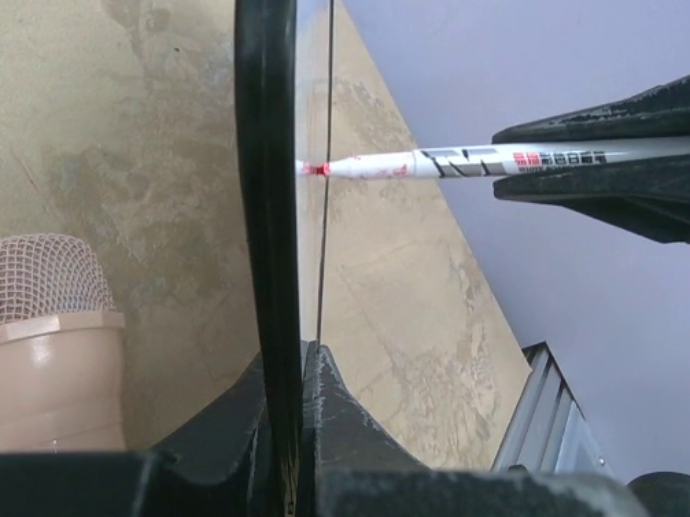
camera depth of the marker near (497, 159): 18 cm
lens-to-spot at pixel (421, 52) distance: 55 cm
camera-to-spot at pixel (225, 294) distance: 27 cm
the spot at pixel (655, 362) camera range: 54 cm
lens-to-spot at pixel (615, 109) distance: 17 cm
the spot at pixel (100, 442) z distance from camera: 16 cm
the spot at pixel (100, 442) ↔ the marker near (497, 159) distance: 15 cm
